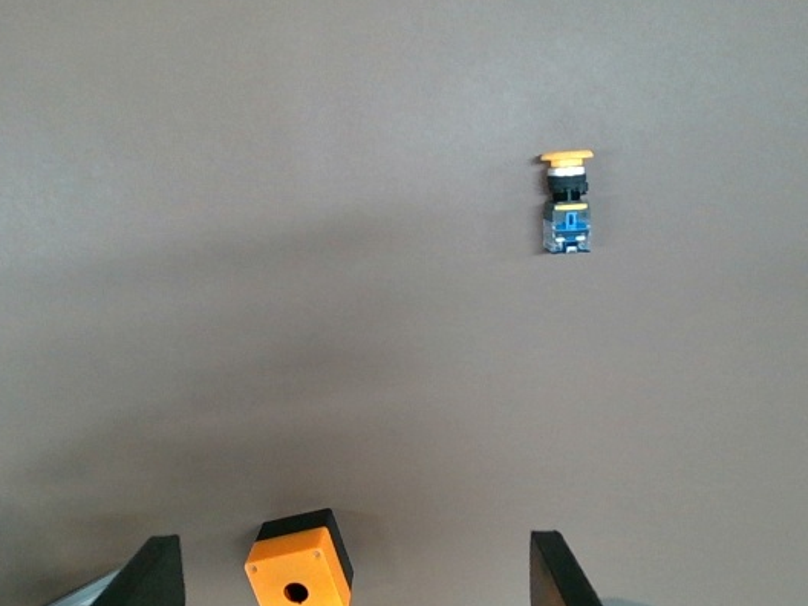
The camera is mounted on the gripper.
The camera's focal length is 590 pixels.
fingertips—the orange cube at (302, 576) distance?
The orange cube at (302, 576) is 15.2in away.

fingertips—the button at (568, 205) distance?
The button at (568, 205) is 14.1in away.

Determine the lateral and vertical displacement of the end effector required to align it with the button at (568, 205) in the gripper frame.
Move the gripper 5.8in to the right and 4.7in up.

